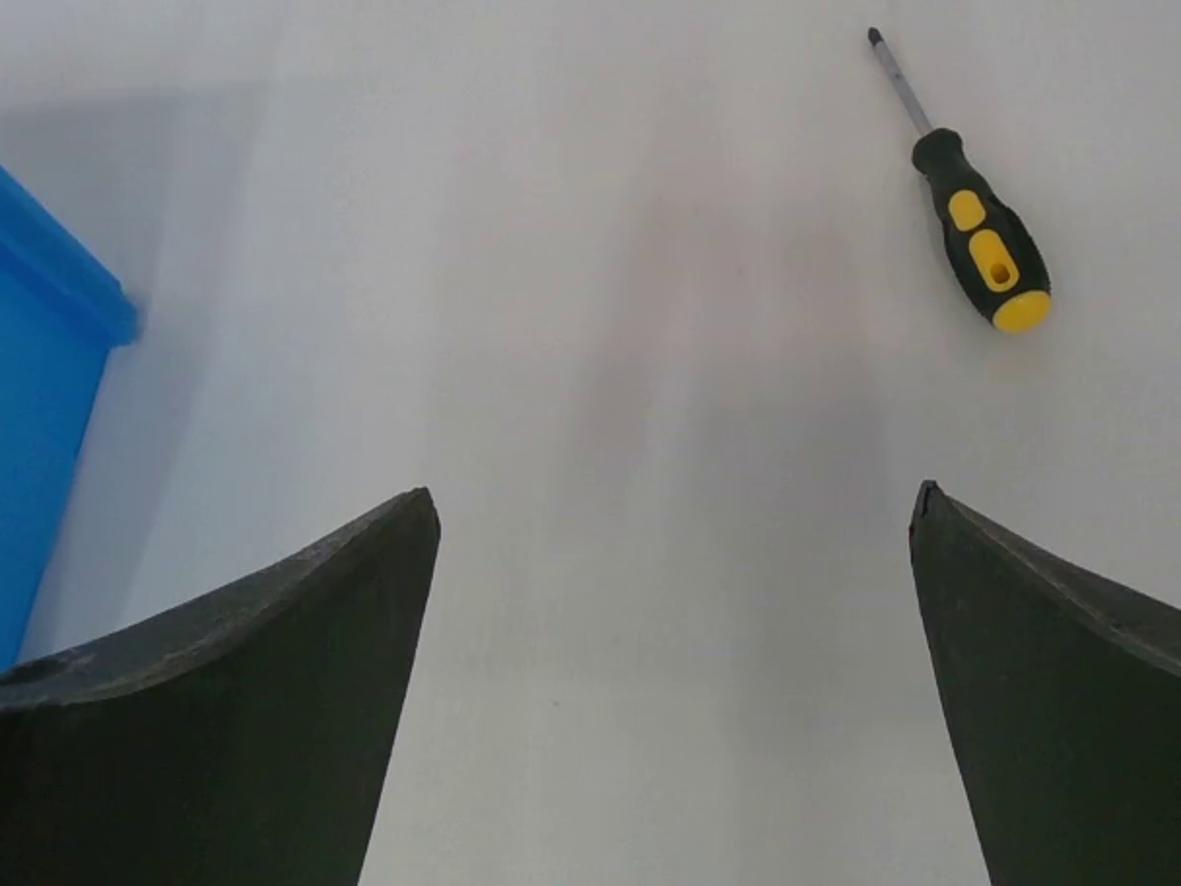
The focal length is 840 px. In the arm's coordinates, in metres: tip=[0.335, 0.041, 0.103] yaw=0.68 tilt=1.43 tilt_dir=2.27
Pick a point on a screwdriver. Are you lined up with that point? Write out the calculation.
Screwdriver: pixel (995, 259)
Where the gripper would land if lowered straight down: (709, 655)
Offset right in the image: about 0.093 m
Offset up in the image: about 0.113 m
Image right, in the arm's axes = (cos(yaw), sin(yaw)) = (cos(0.68), sin(0.68)) = (0.778, 0.629)
Image up, in the arm's axes = (-sin(yaw), cos(yaw)) = (-0.629, 0.778)
Move = offset right * image right + offset up * image up = 0.093 * (0.778, 0.629) + 0.113 * (-0.629, 0.778) = (0.001, 0.146) m
New position = tip + move = (0.335, 0.041) + (0.001, 0.146) = (0.336, 0.187) m
Length of the move = sqrt(0.001^2 + 0.146^2) = 0.146 m
Lined up (within 0.02 m)? 0.146 >= 0.02, so no
